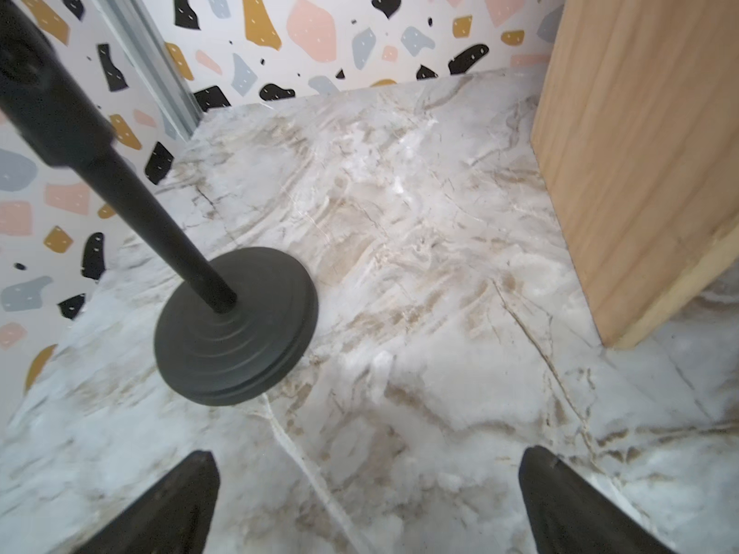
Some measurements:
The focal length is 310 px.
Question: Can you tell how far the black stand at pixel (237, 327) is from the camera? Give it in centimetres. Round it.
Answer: 20 centimetres

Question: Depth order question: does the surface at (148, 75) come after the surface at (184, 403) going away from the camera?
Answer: yes

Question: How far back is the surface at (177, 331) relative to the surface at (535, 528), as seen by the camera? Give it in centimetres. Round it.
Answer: 12 centimetres

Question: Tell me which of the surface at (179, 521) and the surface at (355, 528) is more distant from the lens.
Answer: the surface at (355, 528)

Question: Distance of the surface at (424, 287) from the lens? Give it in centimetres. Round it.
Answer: 22 centimetres

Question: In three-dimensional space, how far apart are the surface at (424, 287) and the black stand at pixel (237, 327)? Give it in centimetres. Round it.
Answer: 13 centimetres

